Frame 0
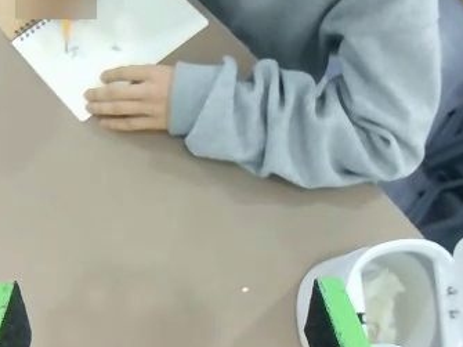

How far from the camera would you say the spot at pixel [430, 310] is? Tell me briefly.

Looks like 473 mm.

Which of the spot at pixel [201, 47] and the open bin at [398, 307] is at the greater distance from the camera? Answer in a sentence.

It's the spot at pixel [201, 47].

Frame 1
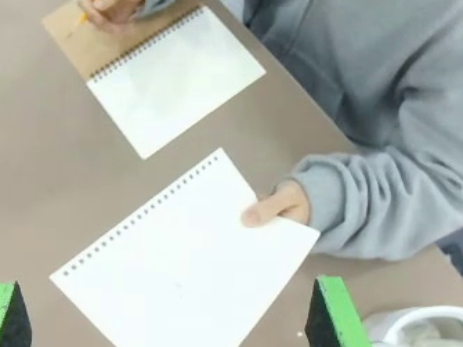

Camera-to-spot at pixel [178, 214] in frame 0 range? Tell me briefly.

550 mm.

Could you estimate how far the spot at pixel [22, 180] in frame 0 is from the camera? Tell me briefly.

Looks like 523 mm.

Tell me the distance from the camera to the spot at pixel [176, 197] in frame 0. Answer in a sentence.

I'd estimate 556 mm.

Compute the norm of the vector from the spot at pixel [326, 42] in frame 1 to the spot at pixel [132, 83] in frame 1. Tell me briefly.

Straight line: 274 mm.

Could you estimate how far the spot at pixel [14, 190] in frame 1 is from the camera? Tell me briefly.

Roughly 628 mm.

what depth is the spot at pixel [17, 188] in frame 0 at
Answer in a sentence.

The spot at pixel [17, 188] in frame 0 sits about 519 mm away.

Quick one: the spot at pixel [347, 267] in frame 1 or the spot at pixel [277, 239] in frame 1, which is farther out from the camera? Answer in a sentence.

I'd go with the spot at pixel [347, 267] in frame 1.

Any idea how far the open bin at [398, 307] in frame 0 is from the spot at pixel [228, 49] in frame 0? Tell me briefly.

About 369 mm apart.

